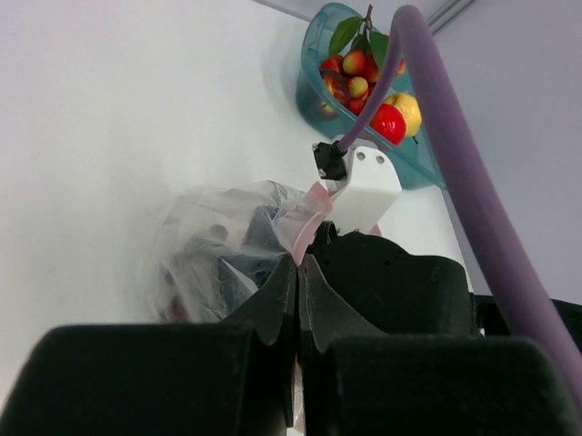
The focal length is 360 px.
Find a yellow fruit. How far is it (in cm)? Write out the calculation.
Location: (401, 100)
Edges: (395, 93), (418, 129)
Size in the image = √((418 − 395)² + (129 − 93)²) = 43 px
Actual size ≈ 7.8 cm
Distance = focal length × actual size ÷ size in the image = 360 × 7.8 ÷ 43 = 65.3 cm
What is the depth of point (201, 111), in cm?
47.4
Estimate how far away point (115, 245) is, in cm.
35.9
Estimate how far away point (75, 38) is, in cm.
40.7
